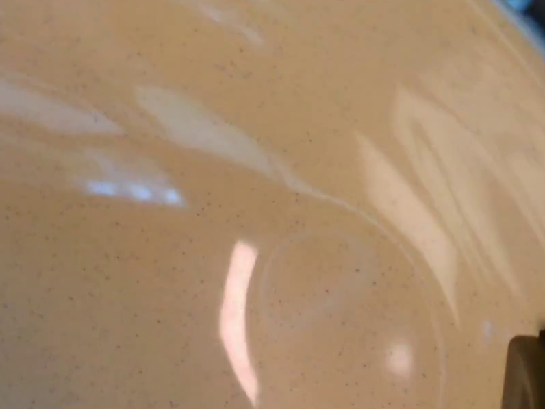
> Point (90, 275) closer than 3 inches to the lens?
No.
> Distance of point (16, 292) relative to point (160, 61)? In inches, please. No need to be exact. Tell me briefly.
Taking depth into account, point (160, 61) and point (16, 292) are 3 inches apart.
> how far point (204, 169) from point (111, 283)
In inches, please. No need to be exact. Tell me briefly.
distance from point (204, 169) to point (111, 283) is roughly 2 inches
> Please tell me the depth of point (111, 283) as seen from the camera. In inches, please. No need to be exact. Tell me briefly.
The distance from the camera to point (111, 283) is 8 inches.
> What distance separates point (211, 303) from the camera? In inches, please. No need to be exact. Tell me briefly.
Relative to the camera, point (211, 303) sits at a depth of 8 inches.
